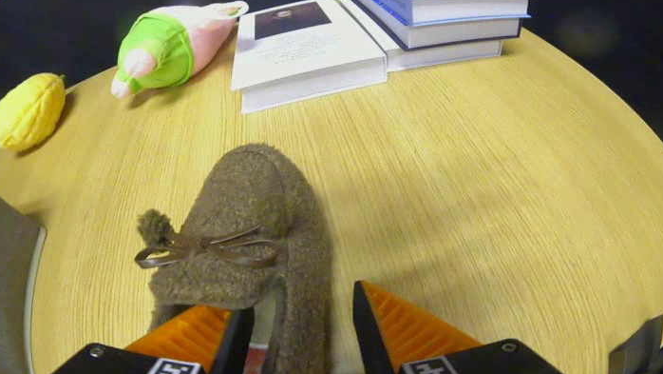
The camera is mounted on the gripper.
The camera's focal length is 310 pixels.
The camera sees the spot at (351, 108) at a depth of 0.296m.
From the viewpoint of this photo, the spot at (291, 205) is 0.179m away.
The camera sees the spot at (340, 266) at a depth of 0.204m.
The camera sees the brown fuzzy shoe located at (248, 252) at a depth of 0.148m.
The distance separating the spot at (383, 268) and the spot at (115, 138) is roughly 0.371m.
